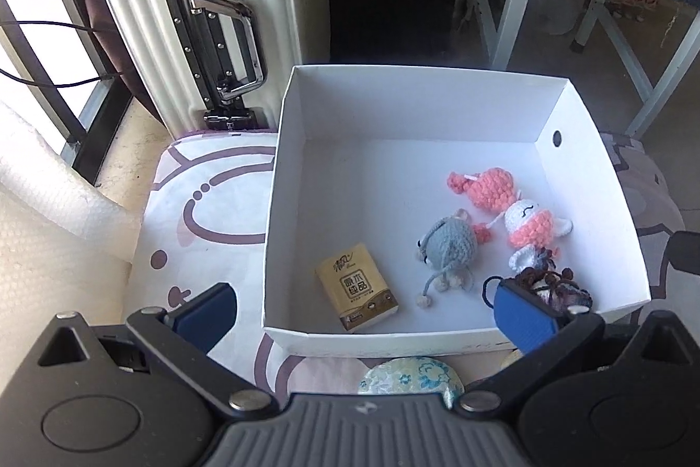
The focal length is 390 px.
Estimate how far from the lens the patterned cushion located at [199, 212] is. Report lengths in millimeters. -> 421 millimeters or so.
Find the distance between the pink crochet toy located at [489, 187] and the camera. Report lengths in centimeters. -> Its depth is about 38.5 centimeters.
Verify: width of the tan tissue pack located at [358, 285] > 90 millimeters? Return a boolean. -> False
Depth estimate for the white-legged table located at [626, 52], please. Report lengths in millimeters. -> It's 644 millimeters away.
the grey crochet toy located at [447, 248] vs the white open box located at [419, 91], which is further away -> I'd go with the white open box.
